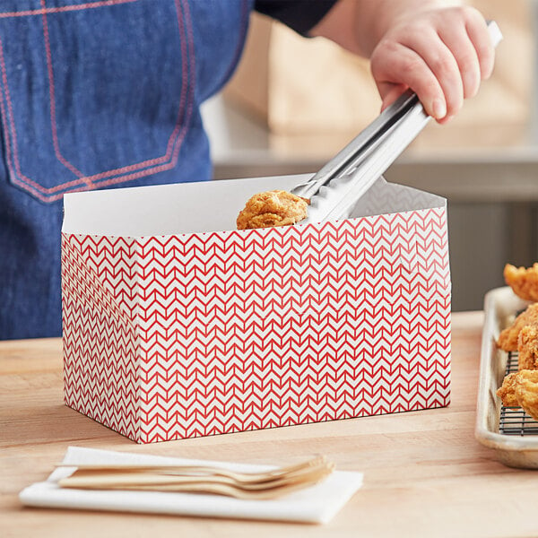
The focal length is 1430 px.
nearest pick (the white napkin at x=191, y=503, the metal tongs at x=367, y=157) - the white napkin
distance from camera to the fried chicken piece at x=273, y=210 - 89cm
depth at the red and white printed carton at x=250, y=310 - 89cm
